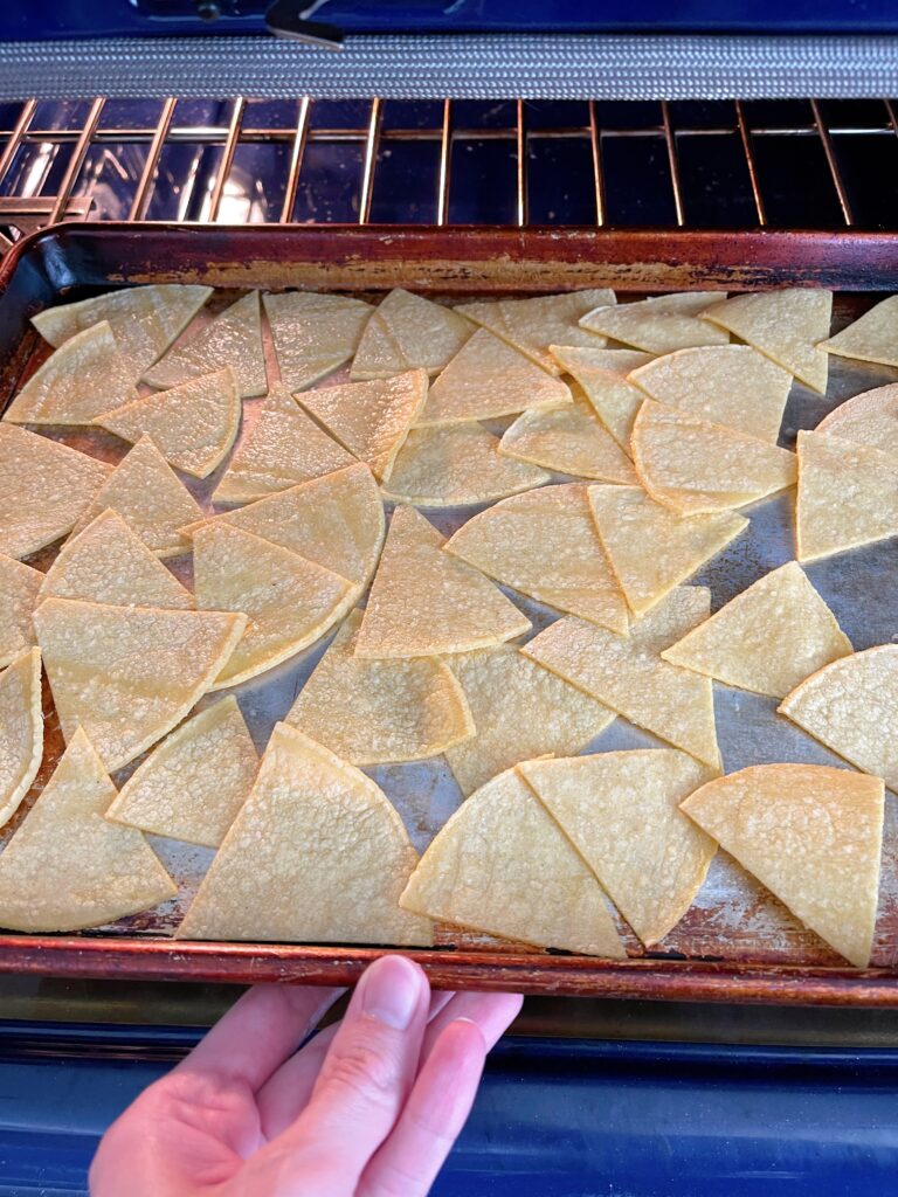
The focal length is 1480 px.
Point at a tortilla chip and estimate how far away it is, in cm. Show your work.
Position in the image: (309, 857)
Edges: (175, 934), (395, 814)
Apparent size = √((395 - 175)² + (934 - 814)²) = 251 px
Actual size ≈ 6.9 cm
Distance from the camera = focal length · actual size / apparent size = 1480 · 6.9 / 251 = 40.7 cm
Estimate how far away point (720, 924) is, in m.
0.398
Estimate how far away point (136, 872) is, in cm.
40.9
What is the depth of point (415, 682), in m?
0.445
